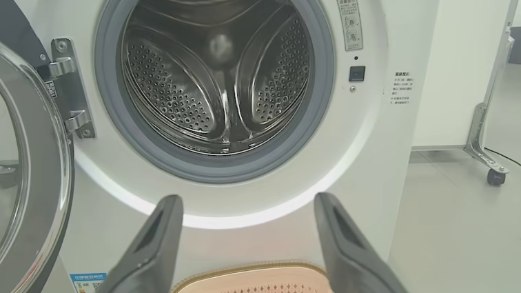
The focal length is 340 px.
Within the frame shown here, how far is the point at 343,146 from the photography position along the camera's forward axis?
469 mm

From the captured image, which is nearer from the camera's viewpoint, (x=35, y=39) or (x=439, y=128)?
(x=35, y=39)

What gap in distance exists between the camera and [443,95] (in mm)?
1083

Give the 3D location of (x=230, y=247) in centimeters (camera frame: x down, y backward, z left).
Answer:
(15.4, -51.6, 4.6)

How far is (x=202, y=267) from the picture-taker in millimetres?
527

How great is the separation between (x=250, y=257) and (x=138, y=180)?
0.21 metres

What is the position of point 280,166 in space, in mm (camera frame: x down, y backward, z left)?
(28, -481, -28)

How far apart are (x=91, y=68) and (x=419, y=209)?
98.7 cm

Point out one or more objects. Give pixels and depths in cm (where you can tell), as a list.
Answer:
- basket [256, 288]: 54.5 cm
- steel drum [214, 61]

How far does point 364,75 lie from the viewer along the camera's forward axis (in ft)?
1.39

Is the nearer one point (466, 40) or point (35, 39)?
point (35, 39)

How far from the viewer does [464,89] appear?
1072mm

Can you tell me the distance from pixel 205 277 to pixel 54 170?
0.30m

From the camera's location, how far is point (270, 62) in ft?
2.45

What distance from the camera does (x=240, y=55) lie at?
0.73m

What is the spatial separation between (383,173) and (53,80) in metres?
0.45

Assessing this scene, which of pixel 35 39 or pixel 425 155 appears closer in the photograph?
pixel 35 39

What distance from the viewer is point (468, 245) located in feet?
3.13
